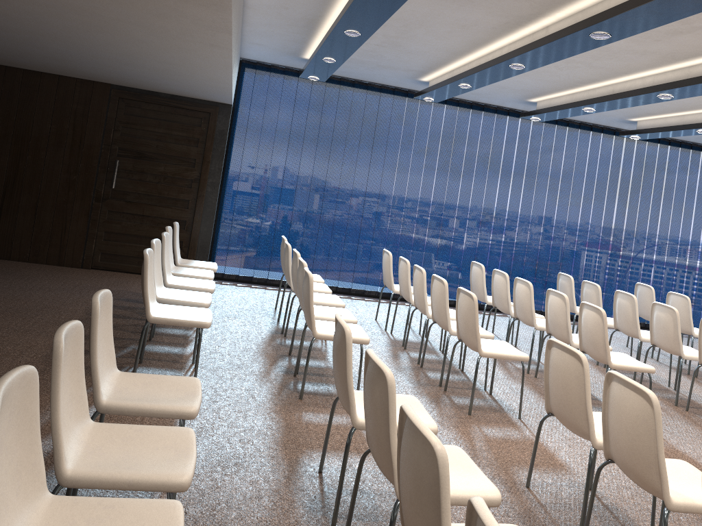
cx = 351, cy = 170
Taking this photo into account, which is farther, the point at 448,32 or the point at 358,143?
the point at 358,143

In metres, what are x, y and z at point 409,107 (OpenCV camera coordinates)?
(0.87, -0.93, 8.96)

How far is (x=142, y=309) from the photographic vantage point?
6.19 m

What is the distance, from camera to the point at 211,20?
3.75 m

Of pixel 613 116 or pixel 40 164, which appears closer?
pixel 40 164

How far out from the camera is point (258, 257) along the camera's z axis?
852cm

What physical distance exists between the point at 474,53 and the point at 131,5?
372cm

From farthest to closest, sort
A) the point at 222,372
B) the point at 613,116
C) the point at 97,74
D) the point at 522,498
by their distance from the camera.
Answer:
the point at 613,116 → the point at 97,74 → the point at 222,372 → the point at 522,498

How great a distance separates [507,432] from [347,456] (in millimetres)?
1944

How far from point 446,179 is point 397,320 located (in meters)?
2.47

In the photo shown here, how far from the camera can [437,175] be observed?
9.03 m

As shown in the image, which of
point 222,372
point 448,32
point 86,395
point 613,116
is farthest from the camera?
point 613,116

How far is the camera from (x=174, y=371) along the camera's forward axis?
4499 mm

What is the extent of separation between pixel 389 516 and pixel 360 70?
19.6ft

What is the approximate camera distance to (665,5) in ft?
11.9

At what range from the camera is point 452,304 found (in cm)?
921

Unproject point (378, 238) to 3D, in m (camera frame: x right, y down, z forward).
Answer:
(0.41, 1.00, 8.87)

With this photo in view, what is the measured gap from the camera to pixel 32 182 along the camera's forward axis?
25.4 feet

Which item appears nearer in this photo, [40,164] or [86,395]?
[86,395]

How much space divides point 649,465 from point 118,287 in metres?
6.02

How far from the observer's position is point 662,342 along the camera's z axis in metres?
5.85

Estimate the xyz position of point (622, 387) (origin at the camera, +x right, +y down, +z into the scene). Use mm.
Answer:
(1217, 973, 2690)

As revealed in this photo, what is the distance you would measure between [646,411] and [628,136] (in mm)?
7035
